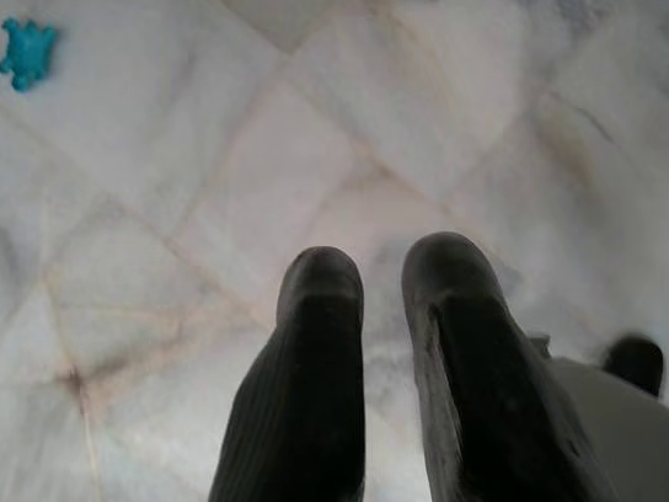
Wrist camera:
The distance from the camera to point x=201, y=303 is 66.6 cm.
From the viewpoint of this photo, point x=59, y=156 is 68.2 cm away.
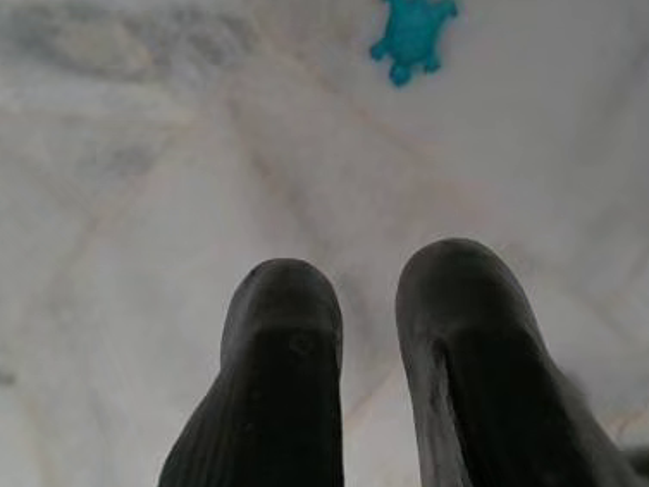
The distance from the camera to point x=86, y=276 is 69.1 cm.
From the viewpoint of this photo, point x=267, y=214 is 67.1 cm away.
